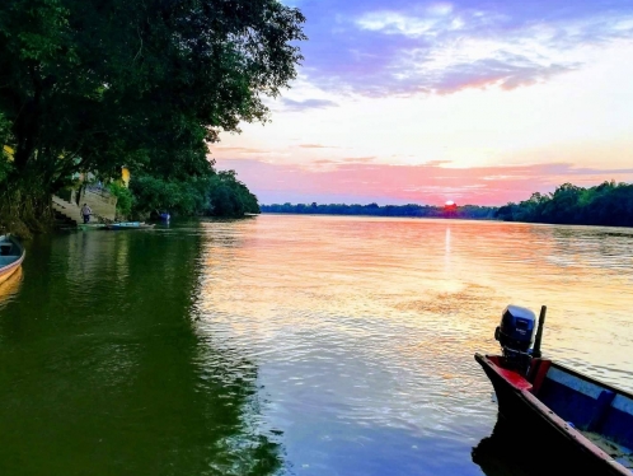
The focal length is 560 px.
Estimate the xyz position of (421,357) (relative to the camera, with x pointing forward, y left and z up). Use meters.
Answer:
(10.91, -1.98, -2.24)

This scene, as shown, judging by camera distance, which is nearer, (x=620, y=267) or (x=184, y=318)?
(x=184, y=318)

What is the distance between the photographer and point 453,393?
8.79 metres

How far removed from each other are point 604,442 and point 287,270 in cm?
1827

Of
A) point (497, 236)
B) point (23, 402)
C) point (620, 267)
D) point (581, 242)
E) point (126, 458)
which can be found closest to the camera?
point (126, 458)

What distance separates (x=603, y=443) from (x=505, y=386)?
3.70 feet

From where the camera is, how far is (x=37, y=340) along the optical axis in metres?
10.6

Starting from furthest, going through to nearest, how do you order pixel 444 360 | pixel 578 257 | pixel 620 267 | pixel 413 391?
1. pixel 578 257
2. pixel 620 267
3. pixel 444 360
4. pixel 413 391

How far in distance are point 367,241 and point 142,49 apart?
36083 millimetres

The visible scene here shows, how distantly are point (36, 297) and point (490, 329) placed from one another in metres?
11.7

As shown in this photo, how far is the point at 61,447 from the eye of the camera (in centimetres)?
616

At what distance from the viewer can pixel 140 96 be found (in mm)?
19878

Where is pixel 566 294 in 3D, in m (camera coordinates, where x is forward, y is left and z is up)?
(19.87, -8.62, -1.92)

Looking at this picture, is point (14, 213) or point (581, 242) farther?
point (581, 242)

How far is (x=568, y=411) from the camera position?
7.13m

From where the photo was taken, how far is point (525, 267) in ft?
96.3

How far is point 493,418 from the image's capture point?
25.7ft

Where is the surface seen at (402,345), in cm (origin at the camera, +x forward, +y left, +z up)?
(1170, -174, -217)

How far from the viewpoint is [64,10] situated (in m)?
16.6

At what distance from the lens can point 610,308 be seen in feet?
56.7

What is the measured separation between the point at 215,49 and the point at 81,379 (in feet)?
38.3

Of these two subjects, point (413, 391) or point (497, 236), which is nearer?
point (413, 391)

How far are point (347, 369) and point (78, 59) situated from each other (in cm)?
1429
